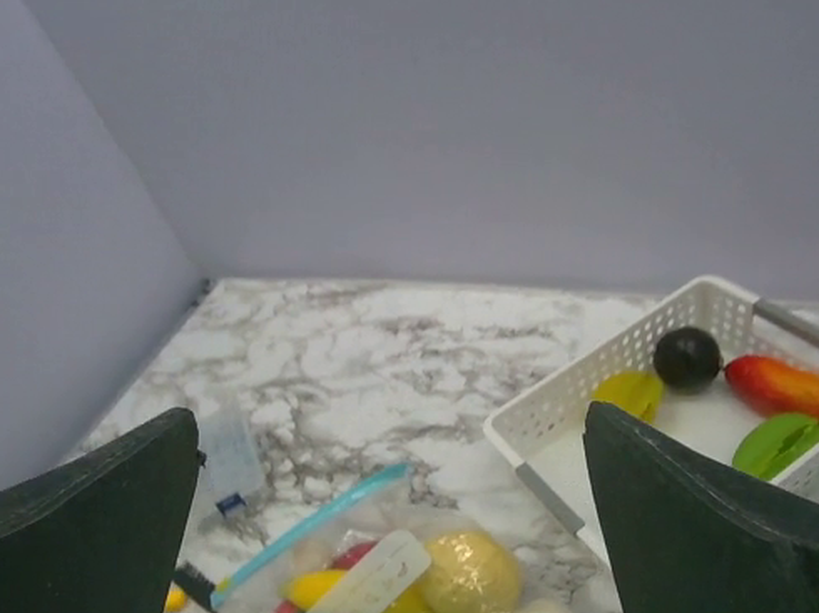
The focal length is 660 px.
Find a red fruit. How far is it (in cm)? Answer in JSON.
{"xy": [773, 388], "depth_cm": 59.3}
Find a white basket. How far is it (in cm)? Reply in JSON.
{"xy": [535, 430], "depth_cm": 65.3}
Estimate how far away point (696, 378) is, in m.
0.644
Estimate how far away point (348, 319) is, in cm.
92.4
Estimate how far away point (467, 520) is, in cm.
63.6
